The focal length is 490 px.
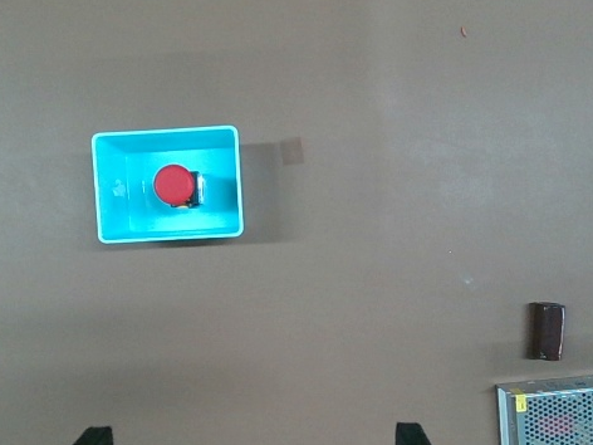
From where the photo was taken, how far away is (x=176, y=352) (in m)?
0.544

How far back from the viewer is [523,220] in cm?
54.9

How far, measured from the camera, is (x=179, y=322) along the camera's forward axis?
54.4cm

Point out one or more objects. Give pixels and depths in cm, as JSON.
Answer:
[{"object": "red button", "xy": [174, 184], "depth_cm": 46.7}, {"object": "cyan box", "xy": [168, 135], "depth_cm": 48.6}]

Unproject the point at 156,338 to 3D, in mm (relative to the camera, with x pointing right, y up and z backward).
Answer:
(-159, -132, -543)

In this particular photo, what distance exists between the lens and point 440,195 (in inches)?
21.60

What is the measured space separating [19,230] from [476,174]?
0.518 meters

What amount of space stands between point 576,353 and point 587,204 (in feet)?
0.559

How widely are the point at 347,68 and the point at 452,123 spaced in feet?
0.433

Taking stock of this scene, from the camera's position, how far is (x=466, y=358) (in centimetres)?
54.8

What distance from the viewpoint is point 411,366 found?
54.7 centimetres

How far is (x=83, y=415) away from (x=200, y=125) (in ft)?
1.174

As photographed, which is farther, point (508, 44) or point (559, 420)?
point (508, 44)

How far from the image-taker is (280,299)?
0.545 meters

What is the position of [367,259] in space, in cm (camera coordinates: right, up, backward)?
(7.9, -4.2, -54.7)

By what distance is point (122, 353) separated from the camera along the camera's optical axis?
543 mm
